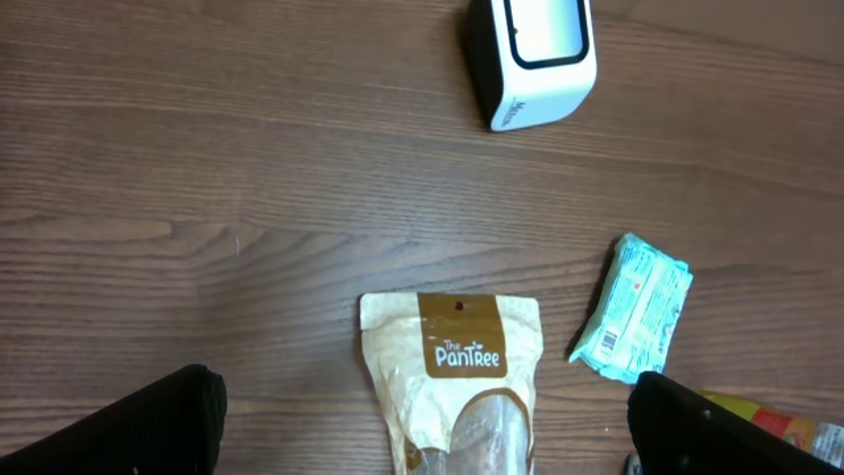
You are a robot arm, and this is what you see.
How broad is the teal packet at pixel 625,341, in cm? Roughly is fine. 7 centimeters
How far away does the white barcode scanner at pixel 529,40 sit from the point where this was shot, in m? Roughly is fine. 0.33 meters
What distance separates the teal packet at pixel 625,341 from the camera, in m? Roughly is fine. 0.36 meters
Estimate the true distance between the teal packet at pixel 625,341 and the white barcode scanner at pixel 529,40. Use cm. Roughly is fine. 26 centimeters
